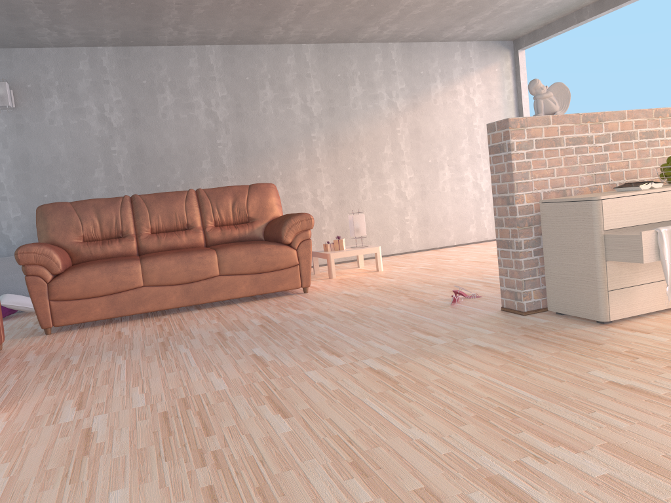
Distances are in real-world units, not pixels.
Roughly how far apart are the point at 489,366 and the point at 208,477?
1.22 meters

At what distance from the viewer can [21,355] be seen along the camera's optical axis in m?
3.53

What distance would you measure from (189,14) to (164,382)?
144 inches

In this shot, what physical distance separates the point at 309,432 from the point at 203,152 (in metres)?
4.72

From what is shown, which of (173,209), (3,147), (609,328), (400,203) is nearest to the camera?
(609,328)

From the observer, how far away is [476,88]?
282 inches

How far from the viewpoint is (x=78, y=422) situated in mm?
2190

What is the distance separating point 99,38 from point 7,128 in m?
1.21

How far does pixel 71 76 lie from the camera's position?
18.5 ft

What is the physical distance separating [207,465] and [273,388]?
676 mm

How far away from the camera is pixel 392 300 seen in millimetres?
3987

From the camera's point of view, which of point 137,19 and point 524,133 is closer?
point 524,133

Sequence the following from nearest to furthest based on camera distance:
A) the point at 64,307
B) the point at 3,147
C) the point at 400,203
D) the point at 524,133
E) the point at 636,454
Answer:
the point at 636,454 → the point at 524,133 → the point at 64,307 → the point at 3,147 → the point at 400,203

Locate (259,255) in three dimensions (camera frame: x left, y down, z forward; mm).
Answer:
(598, 33, 4555)

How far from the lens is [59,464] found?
182 cm

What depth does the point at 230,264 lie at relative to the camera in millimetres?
4489

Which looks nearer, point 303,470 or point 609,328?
point 303,470

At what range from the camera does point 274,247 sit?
182 inches

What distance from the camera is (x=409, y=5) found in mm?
5477

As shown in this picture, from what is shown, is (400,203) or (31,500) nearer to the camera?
(31,500)

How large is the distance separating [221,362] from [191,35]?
3.97 metres

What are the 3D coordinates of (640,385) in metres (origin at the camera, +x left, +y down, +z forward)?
(-1.03, 0.45, 1.95)

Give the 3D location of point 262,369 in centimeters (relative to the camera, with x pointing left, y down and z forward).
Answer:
(33, 54, 264)
